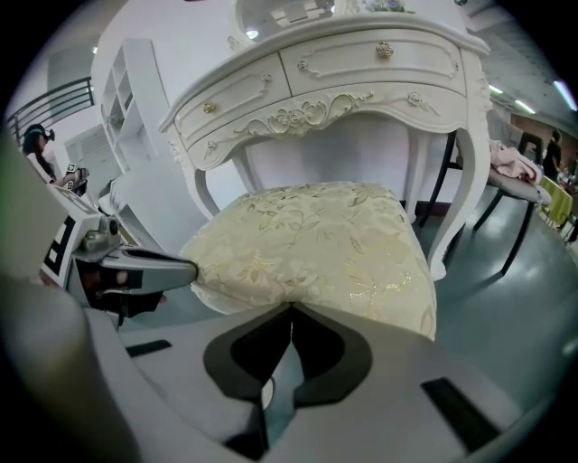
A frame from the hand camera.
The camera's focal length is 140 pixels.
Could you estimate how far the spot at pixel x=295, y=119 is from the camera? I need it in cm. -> Approximately 24.9 centimetres
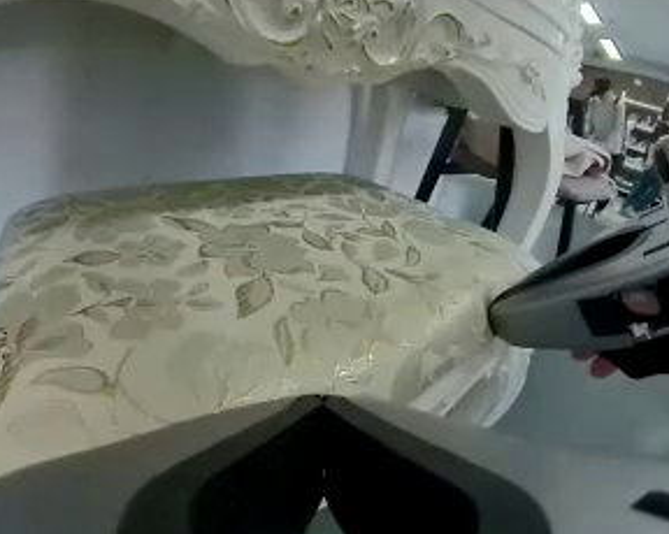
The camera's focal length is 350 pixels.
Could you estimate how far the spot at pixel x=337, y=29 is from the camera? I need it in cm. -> Approximately 17.1 centimetres
